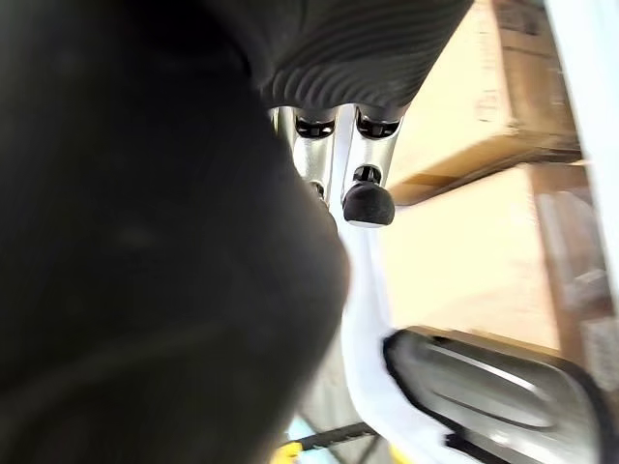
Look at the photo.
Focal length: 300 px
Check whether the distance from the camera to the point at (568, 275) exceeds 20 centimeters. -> Yep
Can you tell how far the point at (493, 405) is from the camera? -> 33.6 centimeters
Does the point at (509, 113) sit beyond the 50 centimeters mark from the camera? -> Nope
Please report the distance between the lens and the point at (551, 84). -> 34.0 centimeters
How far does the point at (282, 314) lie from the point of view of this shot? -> 5.8 centimeters
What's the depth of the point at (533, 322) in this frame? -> 29.8 centimeters
